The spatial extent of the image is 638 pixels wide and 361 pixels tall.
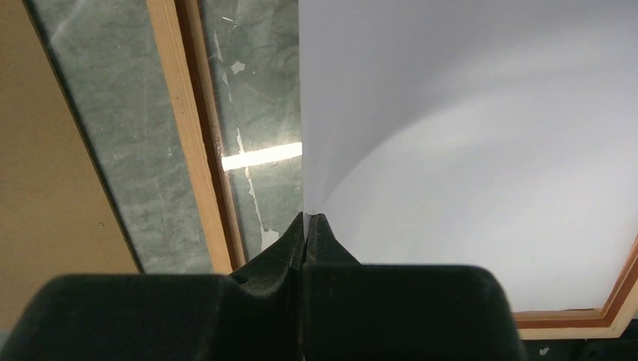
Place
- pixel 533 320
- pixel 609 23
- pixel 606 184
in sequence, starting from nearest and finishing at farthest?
pixel 609 23, pixel 606 184, pixel 533 320

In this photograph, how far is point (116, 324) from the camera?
0.100 feet

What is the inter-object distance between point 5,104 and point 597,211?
0.404m

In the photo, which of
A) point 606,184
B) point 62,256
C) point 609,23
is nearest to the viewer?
point 609,23

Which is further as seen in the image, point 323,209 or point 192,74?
point 323,209

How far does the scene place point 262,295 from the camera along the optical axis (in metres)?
0.041

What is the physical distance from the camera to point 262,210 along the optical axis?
24.0 cm

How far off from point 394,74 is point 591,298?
0.266 m

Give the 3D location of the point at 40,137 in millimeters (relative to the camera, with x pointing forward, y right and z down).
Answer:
(209, -184, -27)

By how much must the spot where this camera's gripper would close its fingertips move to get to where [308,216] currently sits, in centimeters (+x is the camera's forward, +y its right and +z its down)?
(-1.6, -0.1, -0.3)

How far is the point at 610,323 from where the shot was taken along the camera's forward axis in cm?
27.5

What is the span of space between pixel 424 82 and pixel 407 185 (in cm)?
7.1

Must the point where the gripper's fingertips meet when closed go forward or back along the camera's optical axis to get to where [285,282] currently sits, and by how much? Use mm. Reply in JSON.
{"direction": "back", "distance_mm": 77}

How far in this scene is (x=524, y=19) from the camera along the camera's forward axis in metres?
0.177

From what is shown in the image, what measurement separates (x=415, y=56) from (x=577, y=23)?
0.291ft

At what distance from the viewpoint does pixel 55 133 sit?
20.7 centimetres

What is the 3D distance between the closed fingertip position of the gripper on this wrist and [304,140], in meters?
0.078

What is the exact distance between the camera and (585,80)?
0.192 meters

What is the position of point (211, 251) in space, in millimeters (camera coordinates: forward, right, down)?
(235, -82, 52)

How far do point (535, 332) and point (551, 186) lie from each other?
0.450 ft

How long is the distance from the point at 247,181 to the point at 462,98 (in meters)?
0.149

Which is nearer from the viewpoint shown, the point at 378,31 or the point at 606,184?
the point at 378,31

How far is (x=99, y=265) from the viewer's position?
10.26 inches

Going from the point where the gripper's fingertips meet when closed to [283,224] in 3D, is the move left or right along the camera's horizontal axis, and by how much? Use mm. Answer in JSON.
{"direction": "left", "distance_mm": 25}

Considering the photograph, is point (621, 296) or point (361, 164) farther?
point (621, 296)

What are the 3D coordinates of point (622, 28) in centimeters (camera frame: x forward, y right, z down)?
(17.9, 16.5, -8.3)

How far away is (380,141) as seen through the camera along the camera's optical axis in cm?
21.2
